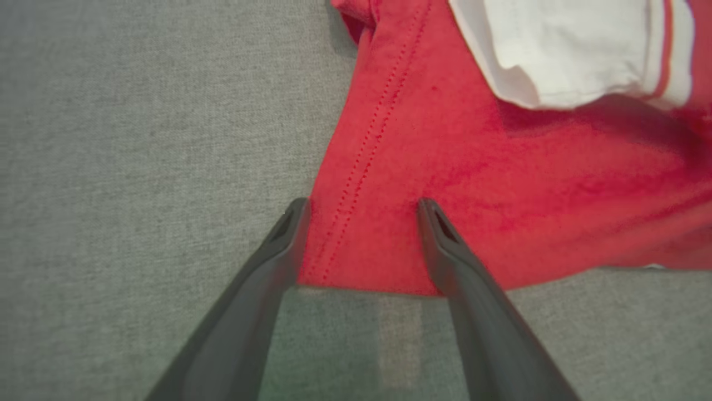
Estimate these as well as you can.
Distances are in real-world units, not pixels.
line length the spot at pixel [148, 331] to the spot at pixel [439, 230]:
101 millimeters
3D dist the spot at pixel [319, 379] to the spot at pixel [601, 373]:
101 millimeters
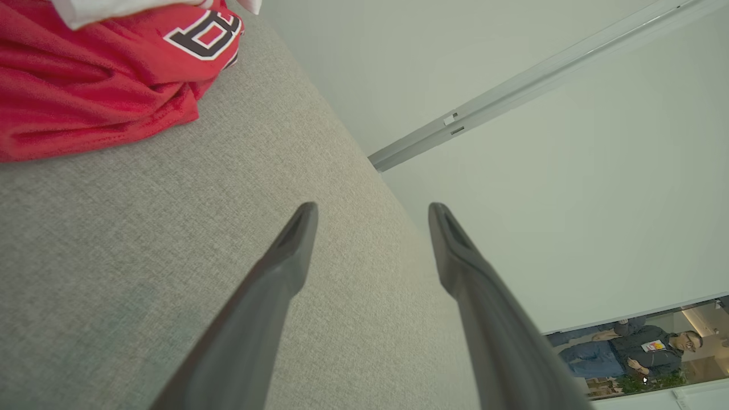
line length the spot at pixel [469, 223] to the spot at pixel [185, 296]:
840 millimeters
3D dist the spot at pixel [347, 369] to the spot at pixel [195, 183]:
180 millimeters
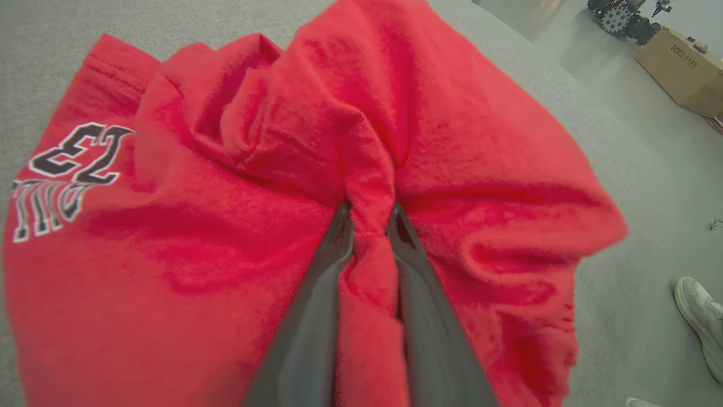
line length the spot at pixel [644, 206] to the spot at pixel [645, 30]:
2511 millimeters
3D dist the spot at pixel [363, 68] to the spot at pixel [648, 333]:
286 millimeters
